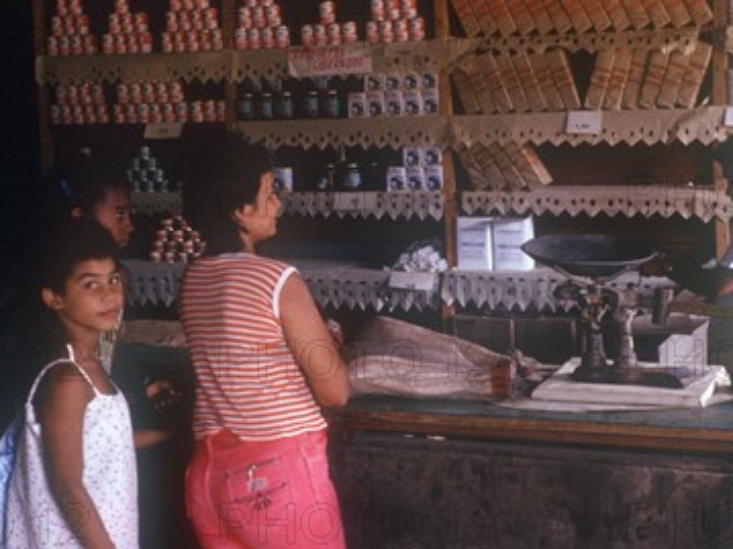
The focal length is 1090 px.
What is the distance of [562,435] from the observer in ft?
8.75

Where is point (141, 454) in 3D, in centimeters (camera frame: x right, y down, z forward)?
(-61, 49, 304)

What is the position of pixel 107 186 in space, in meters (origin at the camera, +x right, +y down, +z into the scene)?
(-0.77, -0.26, 3.27)

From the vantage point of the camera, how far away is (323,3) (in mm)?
5694

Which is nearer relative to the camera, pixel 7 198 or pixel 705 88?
pixel 705 88

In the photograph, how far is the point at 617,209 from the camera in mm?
5079

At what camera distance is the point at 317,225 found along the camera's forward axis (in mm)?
6229

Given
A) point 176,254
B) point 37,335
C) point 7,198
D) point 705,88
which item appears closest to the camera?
point 37,335

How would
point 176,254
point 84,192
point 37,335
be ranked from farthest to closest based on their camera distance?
1. point 176,254
2. point 84,192
3. point 37,335

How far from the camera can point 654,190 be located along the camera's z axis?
498 centimetres

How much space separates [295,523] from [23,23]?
6.22 metres

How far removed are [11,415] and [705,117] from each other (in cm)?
342

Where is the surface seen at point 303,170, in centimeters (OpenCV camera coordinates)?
(-35, -58, 612)

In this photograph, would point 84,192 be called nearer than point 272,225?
No

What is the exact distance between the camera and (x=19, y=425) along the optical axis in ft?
7.68

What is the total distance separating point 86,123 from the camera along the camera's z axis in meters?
6.24

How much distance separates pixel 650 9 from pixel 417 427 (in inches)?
110

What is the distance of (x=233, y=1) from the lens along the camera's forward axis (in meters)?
5.81

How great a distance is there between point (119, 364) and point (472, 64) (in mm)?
2676

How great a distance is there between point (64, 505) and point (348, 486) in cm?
88

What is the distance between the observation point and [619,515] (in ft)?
8.67

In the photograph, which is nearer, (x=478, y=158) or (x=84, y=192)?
(x=84, y=192)

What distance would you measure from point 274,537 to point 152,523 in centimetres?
83
